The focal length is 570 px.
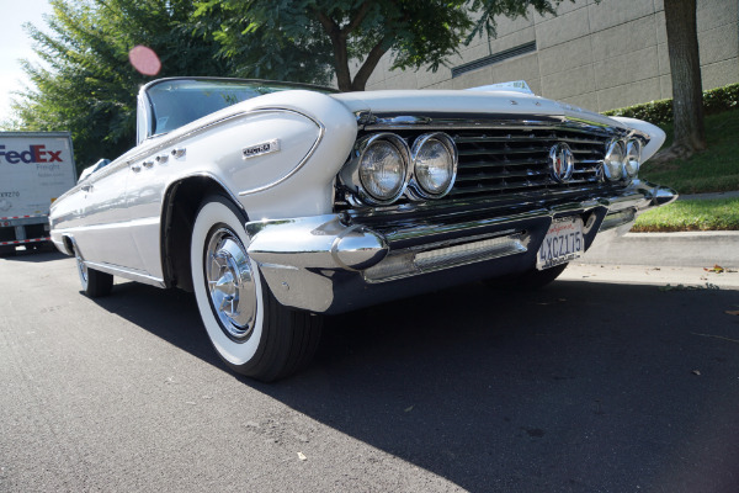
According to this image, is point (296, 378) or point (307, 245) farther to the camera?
point (296, 378)

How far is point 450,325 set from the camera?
3.40 metres

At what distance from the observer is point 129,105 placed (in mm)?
14984

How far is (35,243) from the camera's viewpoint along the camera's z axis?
15.2 metres

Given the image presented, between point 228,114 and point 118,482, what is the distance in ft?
5.08

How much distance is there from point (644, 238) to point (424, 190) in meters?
3.39

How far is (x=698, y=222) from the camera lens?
4828 mm

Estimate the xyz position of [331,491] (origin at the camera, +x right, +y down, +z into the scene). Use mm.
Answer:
(-121, 788, 1829)

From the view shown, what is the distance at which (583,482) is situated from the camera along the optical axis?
5.71 feet

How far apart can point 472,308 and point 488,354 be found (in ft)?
2.98

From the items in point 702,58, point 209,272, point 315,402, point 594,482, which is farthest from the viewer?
point 702,58

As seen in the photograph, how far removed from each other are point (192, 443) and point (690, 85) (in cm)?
963

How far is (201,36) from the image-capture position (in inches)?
524

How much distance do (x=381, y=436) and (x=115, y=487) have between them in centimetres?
95

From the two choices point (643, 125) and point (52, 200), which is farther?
point (52, 200)

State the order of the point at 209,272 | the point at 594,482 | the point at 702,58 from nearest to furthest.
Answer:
1. the point at 594,482
2. the point at 209,272
3. the point at 702,58

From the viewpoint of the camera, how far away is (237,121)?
251 cm

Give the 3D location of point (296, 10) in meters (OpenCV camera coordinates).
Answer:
(-1.08, -3.49, 8.40)

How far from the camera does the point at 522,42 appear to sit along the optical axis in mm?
16250

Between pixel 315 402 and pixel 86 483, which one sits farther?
pixel 315 402

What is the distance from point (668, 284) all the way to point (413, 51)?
7.10 m

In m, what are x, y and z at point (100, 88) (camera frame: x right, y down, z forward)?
(-7.71, -4.53, 16.25)

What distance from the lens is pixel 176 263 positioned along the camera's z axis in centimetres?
325
